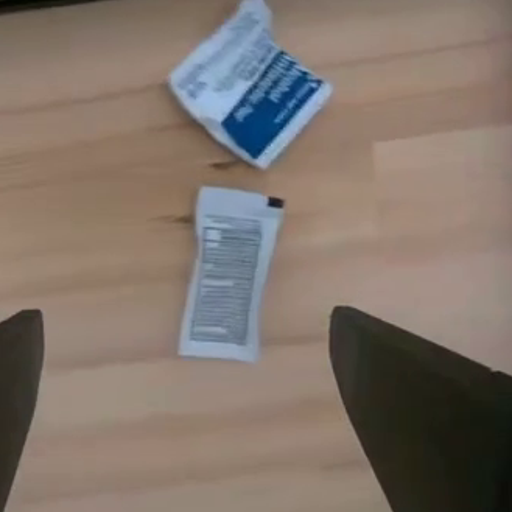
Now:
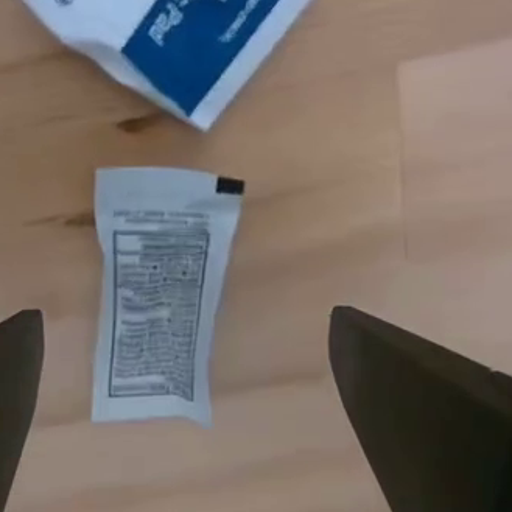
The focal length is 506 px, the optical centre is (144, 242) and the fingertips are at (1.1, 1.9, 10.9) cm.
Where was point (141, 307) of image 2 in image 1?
[217, 277]
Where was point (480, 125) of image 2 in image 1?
[422, 181]
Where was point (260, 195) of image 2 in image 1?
[291, 212]
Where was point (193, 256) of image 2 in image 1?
[251, 246]
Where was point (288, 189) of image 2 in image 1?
[307, 210]
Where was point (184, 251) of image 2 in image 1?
[246, 242]
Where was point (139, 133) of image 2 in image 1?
[224, 170]
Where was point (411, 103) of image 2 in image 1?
[380, 165]
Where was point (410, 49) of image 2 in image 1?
[378, 135]
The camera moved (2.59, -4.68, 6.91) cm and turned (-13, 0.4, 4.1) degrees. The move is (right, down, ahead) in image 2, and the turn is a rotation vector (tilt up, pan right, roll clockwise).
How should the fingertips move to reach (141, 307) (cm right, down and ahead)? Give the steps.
In image 1: (217, 277)
Lens distortion: small
Without the rotation = (217, 277) rotated by (13, -0.4, -4.1) degrees = (212, 156)
Parallax in y = 156 - 307 = -151 px
Pixels from centre = 156 - 242 = -86 px
Depth = (focal length × move down - pixels from centre × move ahead) / parallax = (506 × (-4.68) - (-86) × 6.91) / (-151) = (-2368.08 - (-594.26)) / (-151) = -1773.82 / (-151) = 11.7 cm
Right of the camera = (x - centre x) × depth / focal length = (141 - 144) × 11.7 / 506 = -0.1 cm
Down from the camera = (y - centre y) × depth / focal length = (307 - 242) × 11.7 / 506 = 1.5 cm
From the fingertips = (right, down, depth) - fingertips = (-0.1, 1.5, 11.7) - (1.1, 1.9, 10.9) = (-1.2, -0.4, 0.8) cm
If I closed now, would that point be between the fingertips? maybe
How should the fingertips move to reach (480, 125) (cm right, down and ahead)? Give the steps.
In image 1: (422, 181)
Lens distortion: small
Without the rotation = (422, 181) rotated by (13, -0.4, -4.1) degrees = (424, 38)
Parallax in y = 38 - 125 = -87 px
Pixels from centre = 38 - 242 = -204 px
Depth = (focal length × move down - pixels from centre × move ahead) / parallax = (506 × (-4.68) - (-204) × 6.91) / (-87) = (-2368.08 - (-1409.64)) / (-87) = -958.44 / (-87) = 11.0 cm
Right of the camera = (x - centre x) × depth / focal length = (480 - 144) × 11.0 / 506 = 7.3 cm
Down from the camera = (y - centre y) × depth / focal length = (125 - 242) × 11.0 / 506 = -2.5 cm
From the fingertips = (right, down, depth) - fingertips = (7.3, -2.5, 11.0) - (1.1, 1.9, 10.9) = (6.2, -4.4, 0.1) cm
If I closed now, would that point be between the fingertips? no
